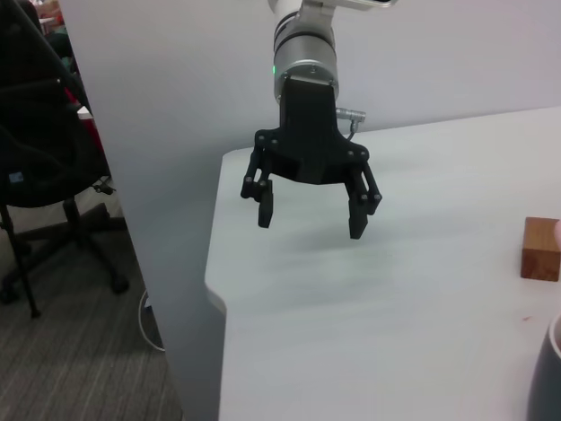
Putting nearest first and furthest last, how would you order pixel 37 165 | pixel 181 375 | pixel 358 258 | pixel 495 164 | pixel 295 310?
pixel 295 310
pixel 358 258
pixel 495 164
pixel 181 375
pixel 37 165

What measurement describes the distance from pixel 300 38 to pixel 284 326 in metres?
0.286

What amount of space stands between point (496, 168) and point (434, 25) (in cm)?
25.6

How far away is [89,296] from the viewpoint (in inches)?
75.15

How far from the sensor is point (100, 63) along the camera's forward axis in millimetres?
843

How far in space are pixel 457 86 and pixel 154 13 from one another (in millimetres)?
468

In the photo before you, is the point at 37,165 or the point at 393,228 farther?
the point at 37,165

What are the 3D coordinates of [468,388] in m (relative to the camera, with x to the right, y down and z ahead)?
(0.124, 0.117, 0.360)

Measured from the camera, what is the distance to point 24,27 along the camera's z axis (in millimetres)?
1087

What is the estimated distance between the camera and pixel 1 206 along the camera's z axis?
1.665 metres

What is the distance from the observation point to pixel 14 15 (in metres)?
1.076

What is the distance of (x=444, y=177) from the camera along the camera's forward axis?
0.664m

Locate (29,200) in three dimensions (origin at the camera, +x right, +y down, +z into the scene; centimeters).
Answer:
(-81.6, -3.2, 179.3)

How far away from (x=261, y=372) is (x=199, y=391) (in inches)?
34.01

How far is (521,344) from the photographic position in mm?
390

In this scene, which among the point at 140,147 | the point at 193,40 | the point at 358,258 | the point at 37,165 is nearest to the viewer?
the point at 358,258

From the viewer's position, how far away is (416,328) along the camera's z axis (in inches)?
16.49

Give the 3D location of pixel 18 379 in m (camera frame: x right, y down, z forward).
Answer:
(-0.747, 0.481, 1.573)

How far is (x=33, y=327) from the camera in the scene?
179.4 cm

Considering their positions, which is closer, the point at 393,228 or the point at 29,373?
the point at 393,228

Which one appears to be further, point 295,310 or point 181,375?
point 181,375

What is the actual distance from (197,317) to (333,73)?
69.8 centimetres

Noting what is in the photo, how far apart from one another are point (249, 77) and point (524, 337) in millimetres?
580
